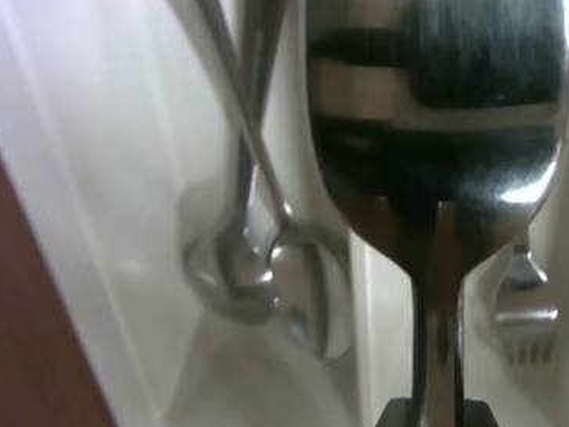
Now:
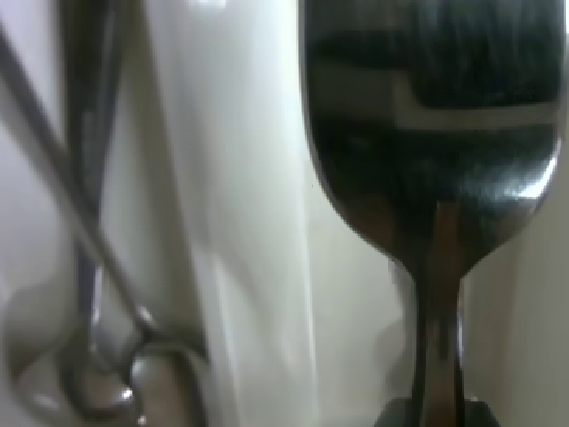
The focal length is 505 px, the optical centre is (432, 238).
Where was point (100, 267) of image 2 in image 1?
[256, 165]
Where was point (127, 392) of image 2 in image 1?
[268, 274]
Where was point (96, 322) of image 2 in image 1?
[248, 213]
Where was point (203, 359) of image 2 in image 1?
[331, 254]
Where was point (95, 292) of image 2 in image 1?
[251, 184]
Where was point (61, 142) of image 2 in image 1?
[237, 54]
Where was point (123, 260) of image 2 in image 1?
[274, 162]
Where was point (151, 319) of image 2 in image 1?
[291, 212]
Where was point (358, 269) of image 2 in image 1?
hidden
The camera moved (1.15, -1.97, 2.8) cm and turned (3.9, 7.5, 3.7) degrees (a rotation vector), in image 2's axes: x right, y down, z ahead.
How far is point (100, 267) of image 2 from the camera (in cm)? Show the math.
In image 1: (256, 165)
Lens distortion: small
With the camera's turn undone = (256, 165) rotated by (-3.9, -7.5, -3.7) degrees = (176, 211)
Shift in x = 176 - 100 = 76 px
Pixels from centre = 176 - 432 = -256 px
Depth = (focal length * move right - pixels from centre * move ahead) / shift = (505 * 1.15 - (-256) * 2.8) / 76 = (580.75 - (-716.8)) / 76 = 1297.55 / 76 = 17.1 cm
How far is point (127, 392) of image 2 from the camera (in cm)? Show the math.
In image 1: (268, 274)
Lens distortion: small
With the camera's turn undone = (268, 274) rotated by (-3.9, -7.5, -3.7) degrees = (194, 325)
Shift in x = 194 - 127 = 67 px
Pixels from centre = 194 - 432 = -238 px
Depth = (focal length * move right - pixels from centre * move ahead) / shift = (505 * 1.15 - (-238) * 2.8) / 67 = (580.75 - (-666.4)) / 67 = 1247.15 / 67 = 18.6 cm
